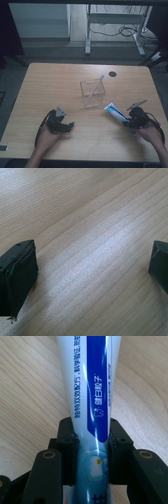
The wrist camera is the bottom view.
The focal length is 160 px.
camera depth of the tube @ x=94, y=388: 7.8 cm
point x=164, y=360 camera depth: 14.2 cm
point-to-point distance the tube @ x=94, y=388–point x=91, y=432: 2.2 cm
depth to point x=91, y=432: 8.0 cm
point x=36, y=426 distance from viewpoint: 13.6 cm
